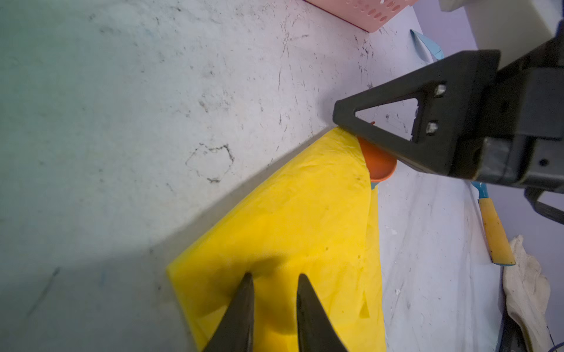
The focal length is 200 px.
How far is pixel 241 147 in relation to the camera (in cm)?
11.8

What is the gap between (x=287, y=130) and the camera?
0.141 meters

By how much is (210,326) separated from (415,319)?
7.14 inches

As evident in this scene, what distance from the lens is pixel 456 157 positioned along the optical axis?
112 mm

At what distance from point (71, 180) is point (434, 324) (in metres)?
0.282

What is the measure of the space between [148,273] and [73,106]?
70mm

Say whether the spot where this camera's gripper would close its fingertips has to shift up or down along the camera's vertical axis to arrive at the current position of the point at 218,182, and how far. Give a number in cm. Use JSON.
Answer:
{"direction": "up", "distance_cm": 4.7}

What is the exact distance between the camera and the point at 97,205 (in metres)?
0.076

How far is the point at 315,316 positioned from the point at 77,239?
0.288 ft

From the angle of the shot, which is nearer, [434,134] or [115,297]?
[115,297]

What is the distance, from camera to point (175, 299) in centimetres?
8.3

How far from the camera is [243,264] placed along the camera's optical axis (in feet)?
0.299

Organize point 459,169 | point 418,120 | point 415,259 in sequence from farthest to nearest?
point 415,259
point 418,120
point 459,169

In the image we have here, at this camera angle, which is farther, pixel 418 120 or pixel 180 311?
pixel 418 120

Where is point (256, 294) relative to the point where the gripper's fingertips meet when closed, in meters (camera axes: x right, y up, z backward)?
(-0.009, -0.003, 0.000)

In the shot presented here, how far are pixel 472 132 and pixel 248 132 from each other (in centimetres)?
12.8

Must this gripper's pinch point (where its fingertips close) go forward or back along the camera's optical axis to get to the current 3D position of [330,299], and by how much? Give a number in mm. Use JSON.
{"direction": "forward", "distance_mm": 25}

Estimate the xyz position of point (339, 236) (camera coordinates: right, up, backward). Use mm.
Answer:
(41, -39, -130)

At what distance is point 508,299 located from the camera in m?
0.303

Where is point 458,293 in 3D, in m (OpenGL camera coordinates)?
(0.209, -0.130, -0.229)

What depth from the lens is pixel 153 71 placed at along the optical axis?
10.0cm

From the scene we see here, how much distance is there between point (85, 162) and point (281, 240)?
0.090m

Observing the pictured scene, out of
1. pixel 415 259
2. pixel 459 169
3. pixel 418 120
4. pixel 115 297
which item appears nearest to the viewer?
pixel 115 297

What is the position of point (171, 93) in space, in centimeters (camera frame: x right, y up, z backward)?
(-5.5, 3.9, -10.3)

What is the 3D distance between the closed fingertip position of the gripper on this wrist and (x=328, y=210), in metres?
0.057

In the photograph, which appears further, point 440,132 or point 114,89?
point 440,132

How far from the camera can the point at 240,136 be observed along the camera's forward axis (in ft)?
0.391
